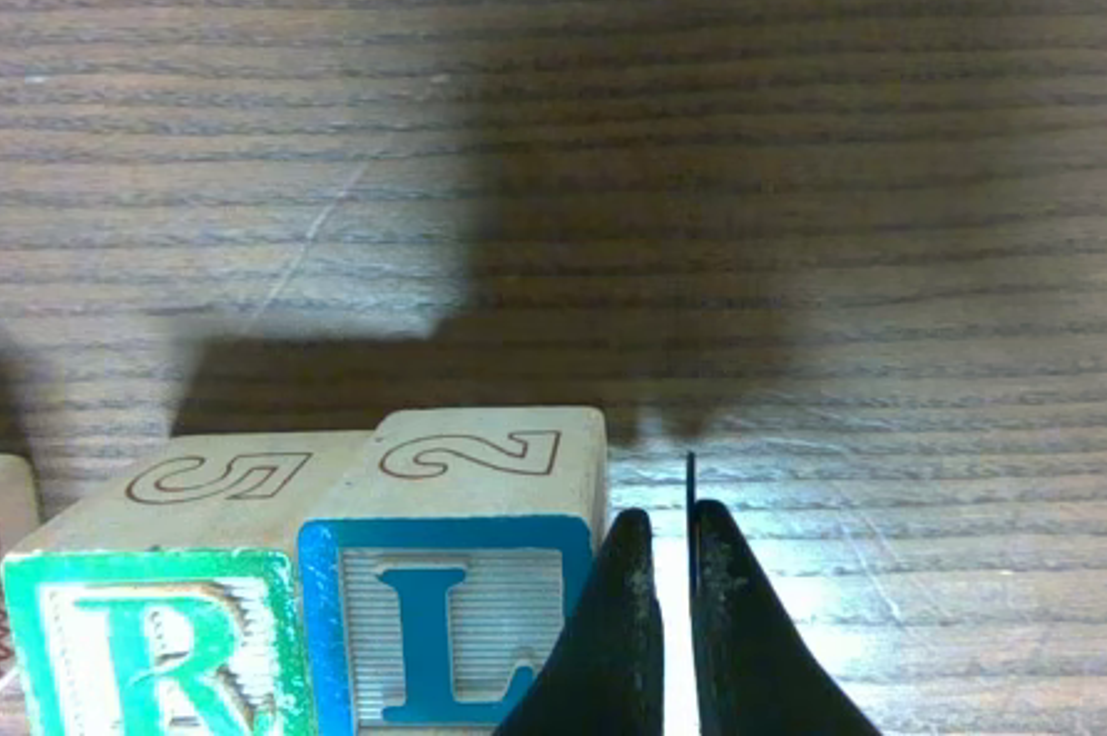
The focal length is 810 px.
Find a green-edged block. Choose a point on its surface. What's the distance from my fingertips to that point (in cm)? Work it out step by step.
Where the fingertips would meet: at (652, 581), depth ≈ 9.5 cm
Green-edged block: at (155, 632), depth ≈ 8.3 cm
Forward = object depth − fingertip depth = 8.3 − 9.5 = -1.2 cm
Right of the fingertips ≈ -5.1 cm
Down from the fingertips ≈ 0.1 cm
Straight-line distance = √(forward² + right² + down²) = √((-1.2)² + (-5.1)² + 0.1²) = 5.2 cm
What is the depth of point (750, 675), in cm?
6.1
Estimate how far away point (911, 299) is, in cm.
10.7
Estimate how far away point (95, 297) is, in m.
0.105
